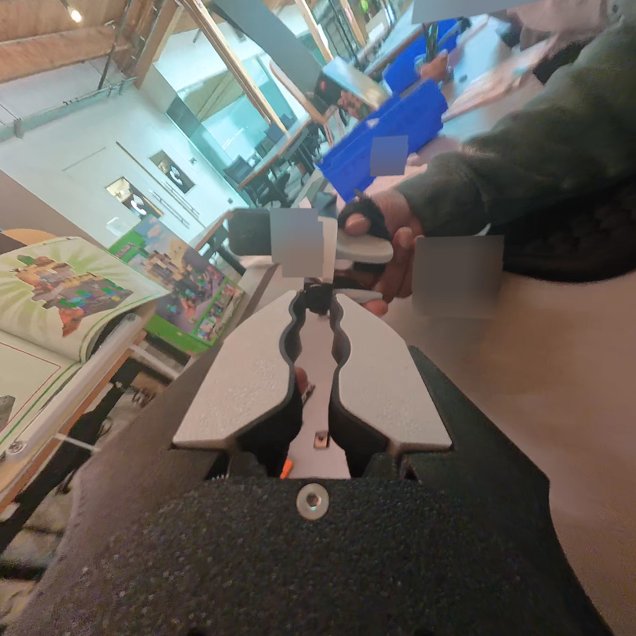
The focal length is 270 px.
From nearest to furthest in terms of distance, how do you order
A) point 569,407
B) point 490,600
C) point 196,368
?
1. point 490,600
2. point 196,368
3. point 569,407

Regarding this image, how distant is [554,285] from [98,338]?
1.814 ft

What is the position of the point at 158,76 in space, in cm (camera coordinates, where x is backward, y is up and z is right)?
(-469.1, 424.8, -280.4)

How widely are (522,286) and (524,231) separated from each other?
0.184ft

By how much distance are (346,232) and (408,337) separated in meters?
0.151

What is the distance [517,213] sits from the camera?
0.823 feet

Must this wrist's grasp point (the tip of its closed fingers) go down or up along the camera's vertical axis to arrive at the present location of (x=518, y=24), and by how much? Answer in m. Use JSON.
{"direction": "up", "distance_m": 0.683}

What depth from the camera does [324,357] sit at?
1.135 ft

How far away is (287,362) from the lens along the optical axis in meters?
0.085

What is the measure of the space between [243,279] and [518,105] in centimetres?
70.8

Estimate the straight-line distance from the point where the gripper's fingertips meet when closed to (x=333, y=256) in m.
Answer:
0.026

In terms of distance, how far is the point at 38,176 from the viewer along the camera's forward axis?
11.789 feet

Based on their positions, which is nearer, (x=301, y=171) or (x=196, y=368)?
(x=196, y=368)

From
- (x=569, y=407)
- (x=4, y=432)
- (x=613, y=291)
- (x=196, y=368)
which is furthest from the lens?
(x=4, y=432)

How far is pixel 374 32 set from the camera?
14.666ft

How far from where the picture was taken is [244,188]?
3.554 meters

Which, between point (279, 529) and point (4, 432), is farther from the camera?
point (4, 432)

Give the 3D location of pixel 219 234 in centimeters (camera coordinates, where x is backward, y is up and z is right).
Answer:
(-207.6, 65.1, -76.7)

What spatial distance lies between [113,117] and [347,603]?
21.347 ft

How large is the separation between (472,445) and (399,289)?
0.592 feet

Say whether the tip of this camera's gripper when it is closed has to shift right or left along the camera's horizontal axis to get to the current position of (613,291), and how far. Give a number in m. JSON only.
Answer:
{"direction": "right", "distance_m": 0.215}

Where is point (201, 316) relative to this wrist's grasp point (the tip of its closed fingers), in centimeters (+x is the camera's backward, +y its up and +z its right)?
(-45.5, -0.6, -26.0)

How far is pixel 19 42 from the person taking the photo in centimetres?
321.2

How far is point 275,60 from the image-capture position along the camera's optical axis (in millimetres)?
830

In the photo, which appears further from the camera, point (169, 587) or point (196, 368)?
point (196, 368)

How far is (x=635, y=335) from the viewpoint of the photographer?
0.170 metres

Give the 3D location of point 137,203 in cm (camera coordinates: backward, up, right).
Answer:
(-450.2, 193.1, -303.7)
